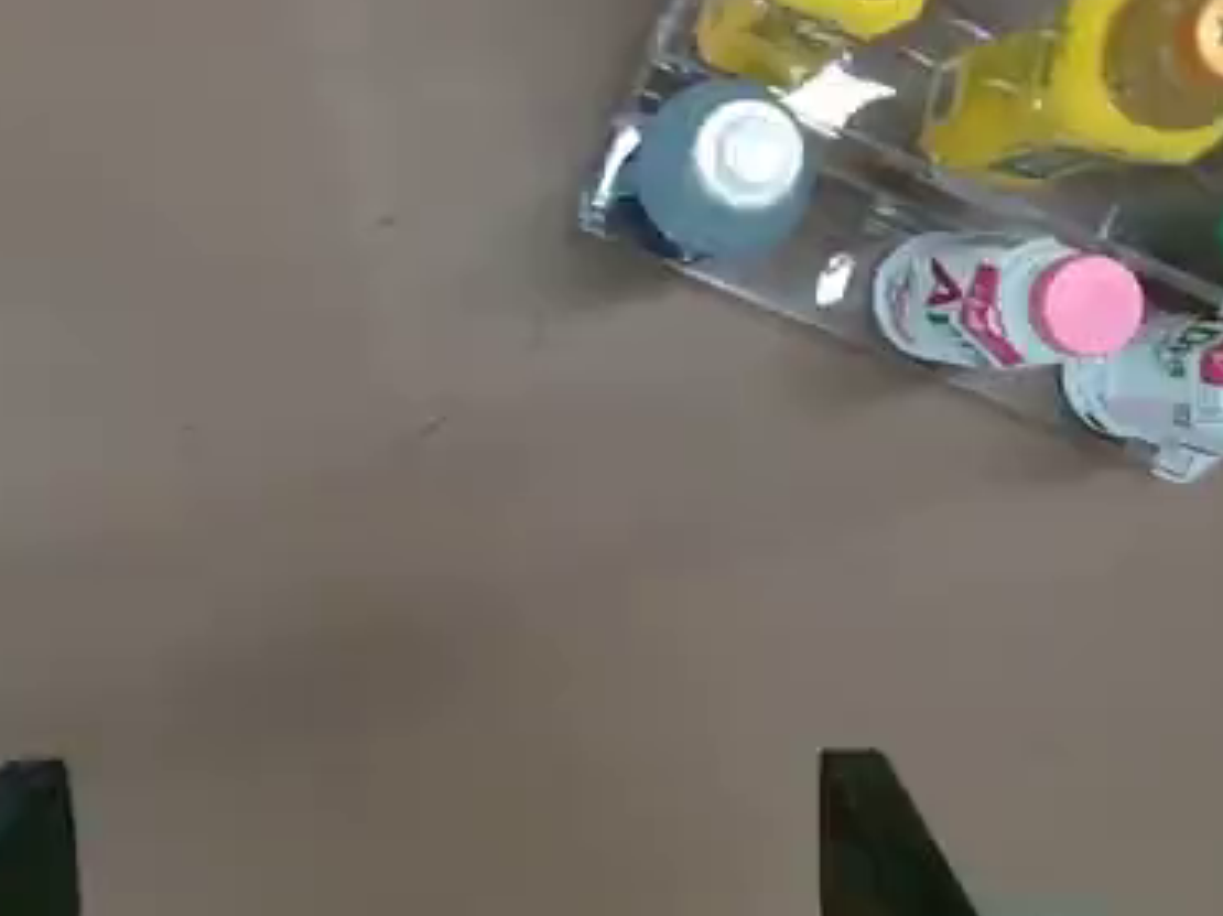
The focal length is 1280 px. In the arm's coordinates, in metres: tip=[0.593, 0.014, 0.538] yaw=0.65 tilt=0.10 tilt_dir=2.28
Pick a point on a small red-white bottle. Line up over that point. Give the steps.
Small red-white bottle: at (993, 302)
Where the gripper would land: (524, 403)
Error right in the picture ≈ 0.197 m
Error up in the picture ≈ 0.054 m
Picture right, in the arm's axes = (cos(yaw), sin(yaw)) = (cos(0.65), sin(0.65)) = (0.796, 0.605)
Picture up, in the arm's axes = (-sin(yaw), cos(yaw)) = (-0.605, 0.796)
Move = error right × picture right + error up × picture up = 0.197 × (0.796, 0.605) + 0.054 × (-0.605, 0.796) = (0.124, 0.162) m
New position = tip + move = (0.593, 0.014) + (0.124, 0.162) = (0.717, 0.176) m
Distance to move = √(0.124² + 0.162²) = 0.204 m
Lined up to begin with (within 0.02 m)? 0.204 ≥ 0.02, so no
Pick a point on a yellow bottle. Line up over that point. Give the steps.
Yellow bottle: at (1132, 77)
Where the gripper would land: (524, 403)
Error right in the picture ≈ 0.196 m
Error up in the picture ≈ 0.125 m
Picture right, in the arm's axes = (cos(yaw), sin(yaw)) = (cos(0.65), sin(0.65)) = (0.796, 0.605)
Picture up, in the arm's axes = (-sin(yaw), cos(yaw)) = (-0.605, 0.796)
Move = error right × picture right + error up × picture up = 0.196 × (0.796, 0.605) + 0.125 × (-0.605, 0.796) = (0.080, 0.218) m
New position = tip + move = (0.593, 0.014) + (0.080, 0.218) = (0.673, 0.232) m
Distance to move = √(0.080² + 0.218²) = 0.232 m
Lined up to begin with (within 0.02 m)? 0.232 ≥ 0.02, so no
